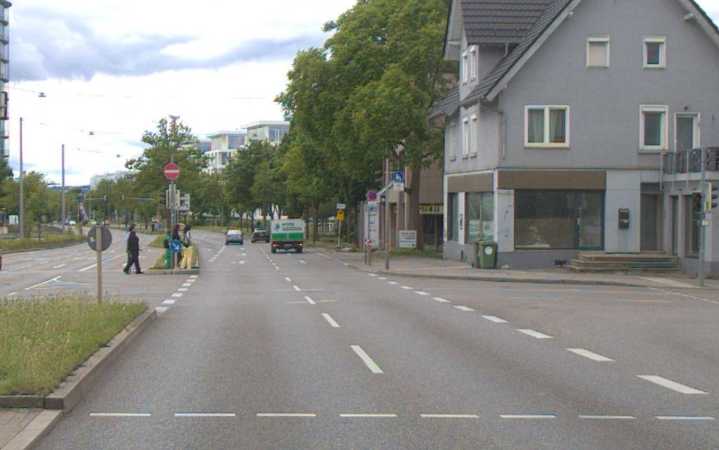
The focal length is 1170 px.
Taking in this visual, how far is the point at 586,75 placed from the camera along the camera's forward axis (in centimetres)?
4461

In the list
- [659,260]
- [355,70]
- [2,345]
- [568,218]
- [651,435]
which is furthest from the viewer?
[355,70]

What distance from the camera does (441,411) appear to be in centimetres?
1036

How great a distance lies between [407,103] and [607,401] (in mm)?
47924

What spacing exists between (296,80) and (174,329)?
4614 centimetres

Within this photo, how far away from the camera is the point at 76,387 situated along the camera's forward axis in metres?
10.1

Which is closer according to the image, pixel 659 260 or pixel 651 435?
pixel 651 435

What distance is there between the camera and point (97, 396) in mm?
10722

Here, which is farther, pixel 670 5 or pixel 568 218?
pixel 568 218

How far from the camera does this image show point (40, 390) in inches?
383

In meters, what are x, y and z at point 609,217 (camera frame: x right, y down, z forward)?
(9.38, -0.27, 44.78)

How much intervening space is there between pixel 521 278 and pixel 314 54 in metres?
27.0

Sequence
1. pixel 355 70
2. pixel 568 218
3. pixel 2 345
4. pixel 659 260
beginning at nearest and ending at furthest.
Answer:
pixel 2 345, pixel 659 260, pixel 568 218, pixel 355 70

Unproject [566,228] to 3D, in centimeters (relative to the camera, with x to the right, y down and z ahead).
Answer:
(777, 15, 4473)

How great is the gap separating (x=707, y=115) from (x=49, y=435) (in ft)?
131

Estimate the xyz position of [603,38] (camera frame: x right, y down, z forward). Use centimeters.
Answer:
(910, -663, 4456)

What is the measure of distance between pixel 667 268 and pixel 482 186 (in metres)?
8.01

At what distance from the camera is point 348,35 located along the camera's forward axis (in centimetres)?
6194

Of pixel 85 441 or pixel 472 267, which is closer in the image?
pixel 85 441

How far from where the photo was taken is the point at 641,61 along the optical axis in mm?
44793

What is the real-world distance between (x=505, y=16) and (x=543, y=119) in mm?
5547

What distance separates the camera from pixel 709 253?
41272 mm

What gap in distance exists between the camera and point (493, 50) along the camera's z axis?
47712 mm
